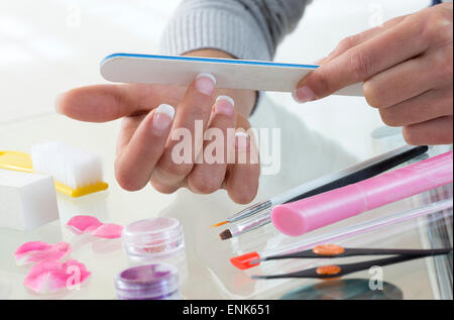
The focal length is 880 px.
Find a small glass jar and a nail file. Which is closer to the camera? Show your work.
Small glass jar: at (148, 283), depth ≈ 42.5 cm
Nail file: at (211, 66), depth ≈ 49.5 cm
Compare the depths: 42.5 < 49.5
Closer to the camera: small glass jar
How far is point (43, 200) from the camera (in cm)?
55.2
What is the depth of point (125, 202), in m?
0.587
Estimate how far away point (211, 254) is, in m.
0.478
